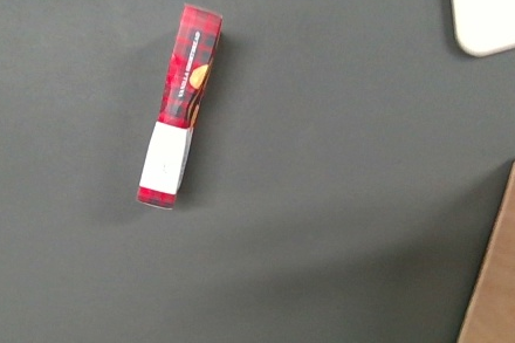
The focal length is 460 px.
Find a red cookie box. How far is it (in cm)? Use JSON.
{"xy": [179, 105], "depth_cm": 47.6}
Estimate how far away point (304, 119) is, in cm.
58.1
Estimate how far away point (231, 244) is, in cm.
62.0
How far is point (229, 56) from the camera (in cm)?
55.8
